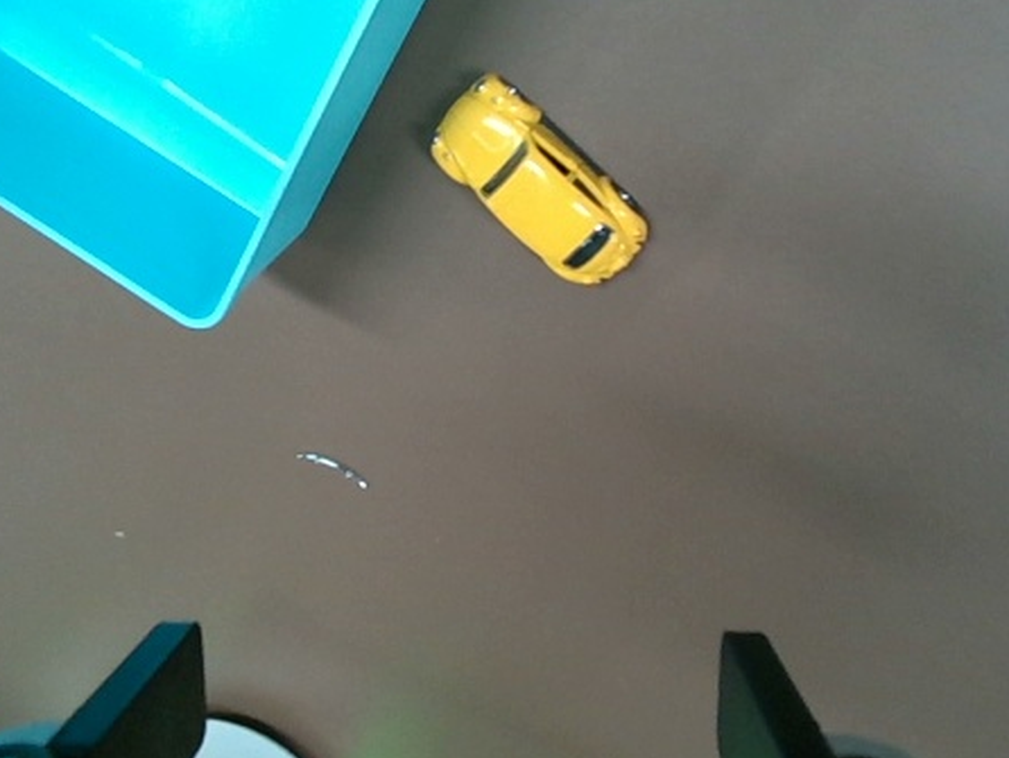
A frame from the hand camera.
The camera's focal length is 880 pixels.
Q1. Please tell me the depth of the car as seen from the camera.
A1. It's about 38.3 cm away.

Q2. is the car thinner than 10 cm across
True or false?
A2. true

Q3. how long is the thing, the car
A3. I'd guess 10.6 cm.

